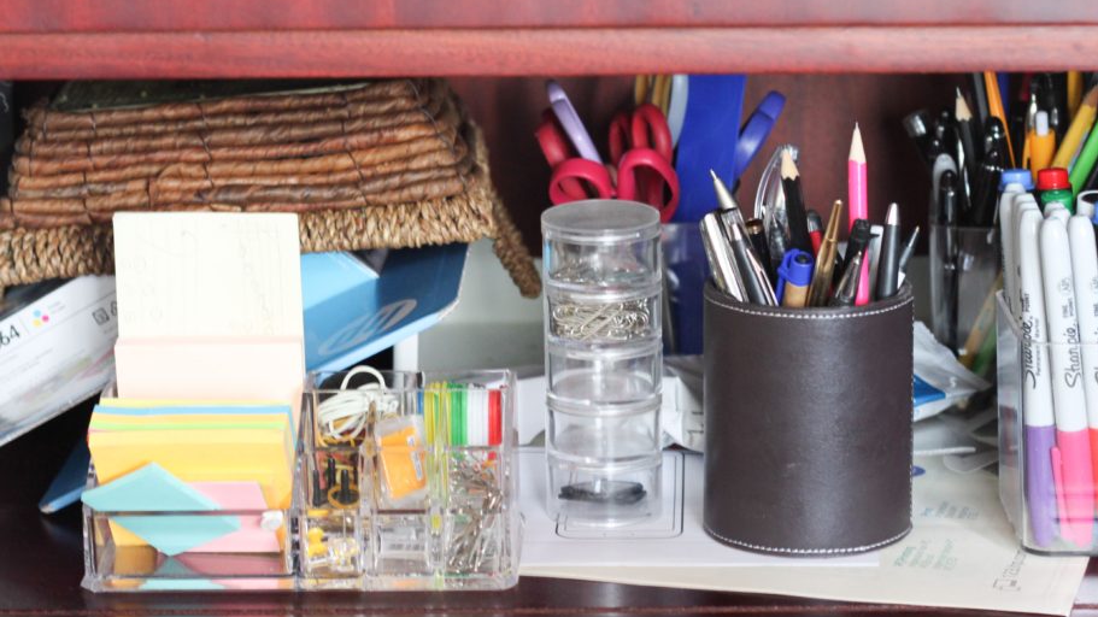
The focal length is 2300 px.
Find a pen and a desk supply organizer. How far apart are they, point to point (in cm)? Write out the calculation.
Pen: pixel (1035, 387), depth ≈ 91.1 cm
Desk supply organizer: pixel (345, 500), depth ≈ 91.4 cm
Difference across the image ≈ 27.7 cm
Depth difference = 91.4 - 91.1 = 0.3 cm
Straight-line distance = √(difference across the image² + depth difference²) = √(27.7² + 0.3²) = 27.7 cm
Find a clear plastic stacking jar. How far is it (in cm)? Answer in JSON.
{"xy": [603, 360], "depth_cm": 94.9}
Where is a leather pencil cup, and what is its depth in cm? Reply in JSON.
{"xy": [808, 425], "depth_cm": 90.0}
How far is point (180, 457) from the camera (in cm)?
90.1
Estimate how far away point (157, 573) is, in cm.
91.2
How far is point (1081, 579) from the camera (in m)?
0.901
